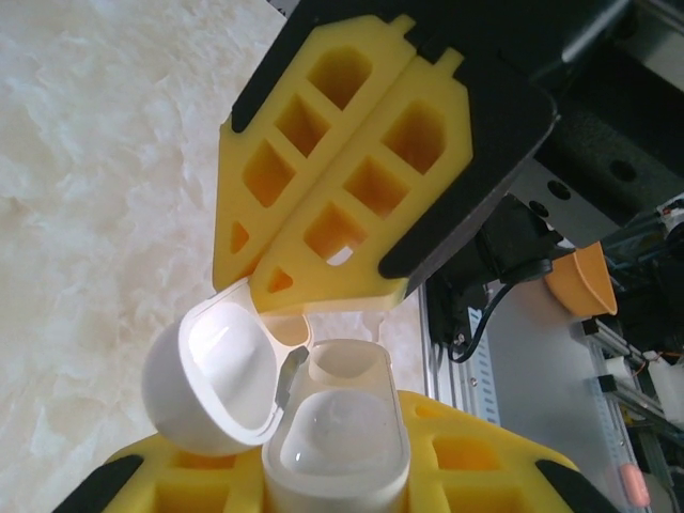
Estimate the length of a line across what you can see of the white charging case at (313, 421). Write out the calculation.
Physical size: about 3.9 cm
Endpoints: (155, 343), (407, 468)
Size in the image = sqrt((407 - 155)^2 + (468 - 343)^2) = 281 px
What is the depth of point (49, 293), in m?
0.23
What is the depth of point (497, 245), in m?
0.43
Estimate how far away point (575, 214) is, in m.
0.11
